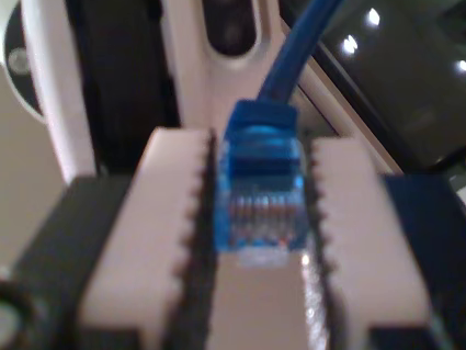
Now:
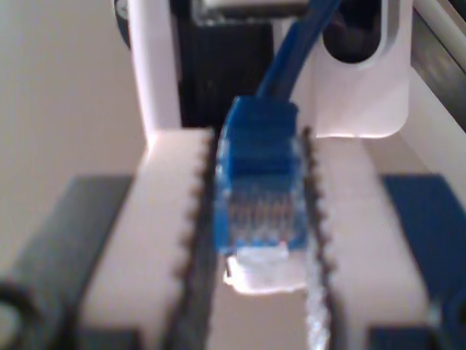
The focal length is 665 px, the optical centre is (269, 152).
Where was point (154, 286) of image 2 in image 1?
on the gripper
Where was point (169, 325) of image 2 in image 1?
on the gripper
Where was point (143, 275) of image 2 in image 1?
on the gripper
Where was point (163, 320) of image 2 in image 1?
on the gripper
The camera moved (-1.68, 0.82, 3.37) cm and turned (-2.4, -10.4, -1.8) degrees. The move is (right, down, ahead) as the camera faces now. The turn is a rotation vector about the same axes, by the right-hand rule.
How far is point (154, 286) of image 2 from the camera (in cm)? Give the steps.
Match in image 1: it moves with the camera, so can't triangulate
Depth ≈ 7.4 cm
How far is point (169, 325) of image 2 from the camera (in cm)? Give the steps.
Match in image 1: it moves with the camera, so can't triangulate
Depth ≈ 7.3 cm
